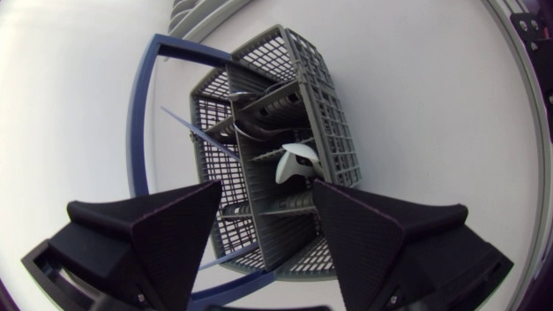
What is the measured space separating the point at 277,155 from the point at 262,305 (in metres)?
0.332

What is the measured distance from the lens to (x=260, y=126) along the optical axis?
198 millimetres

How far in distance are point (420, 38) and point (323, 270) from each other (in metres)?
0.280

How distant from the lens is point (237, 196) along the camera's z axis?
25.5 centimetres

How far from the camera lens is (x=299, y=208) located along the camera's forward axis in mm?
165

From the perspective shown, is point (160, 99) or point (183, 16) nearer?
point (183, 16)

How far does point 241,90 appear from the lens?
0.645ft

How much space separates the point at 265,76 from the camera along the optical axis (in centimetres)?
23.1

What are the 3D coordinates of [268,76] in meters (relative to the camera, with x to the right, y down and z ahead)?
(-0.009, -0.097, 0.233)

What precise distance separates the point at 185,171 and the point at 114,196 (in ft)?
0.914

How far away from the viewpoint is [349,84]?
0.234 meters

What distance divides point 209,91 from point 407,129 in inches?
9.86

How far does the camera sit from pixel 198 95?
23.7 cm

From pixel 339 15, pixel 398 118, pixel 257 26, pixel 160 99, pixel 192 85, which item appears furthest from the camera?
pixel 160 99

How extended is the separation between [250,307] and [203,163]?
341mm

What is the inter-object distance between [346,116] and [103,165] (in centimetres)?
63.9

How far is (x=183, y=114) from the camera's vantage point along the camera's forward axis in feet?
1.514

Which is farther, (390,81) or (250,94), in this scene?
(390,81)

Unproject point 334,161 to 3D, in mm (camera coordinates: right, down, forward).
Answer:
(44, 5, 147)

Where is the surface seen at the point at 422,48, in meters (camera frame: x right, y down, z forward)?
(0.184, -0.127, 0.173)

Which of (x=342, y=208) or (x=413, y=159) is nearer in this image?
(x=342, y=208)

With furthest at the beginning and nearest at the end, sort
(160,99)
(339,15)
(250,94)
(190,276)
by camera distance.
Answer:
(160,99) > (339,15) > (250,94) > (190,276)

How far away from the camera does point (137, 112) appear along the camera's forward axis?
0.325ft
